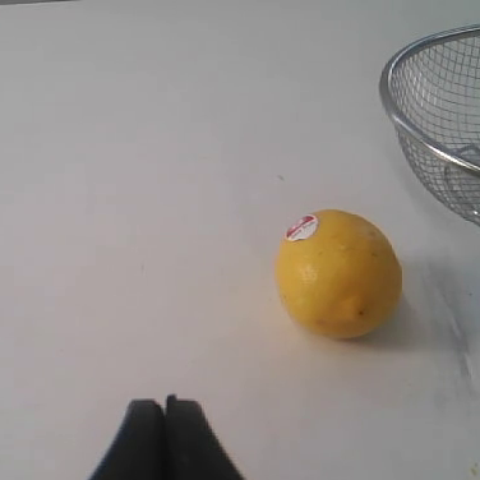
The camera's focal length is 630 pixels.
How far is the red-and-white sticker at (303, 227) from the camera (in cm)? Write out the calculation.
Real span ≈ 1.6 cm
Edge pixels: (289, 241), (315, 218)
Apparent span = √((315 − 289)² + (241 − 218)²) = 35 px
Depth = focal length × real span / apparent span = 630 × 1.6 / 35 = 28.8 cm
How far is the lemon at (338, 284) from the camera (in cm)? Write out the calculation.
Real span ≈ 5.8 cm
Edge pixels: (338, 211), (338, 337)
Apparent span = 337 − 211 = 126 px
Depth = focal length × real span / apparent span = 630 × 5.8 / 126 = 29.0 cm
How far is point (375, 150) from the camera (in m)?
0.425
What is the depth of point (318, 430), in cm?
26.1
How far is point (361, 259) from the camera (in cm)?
26.7
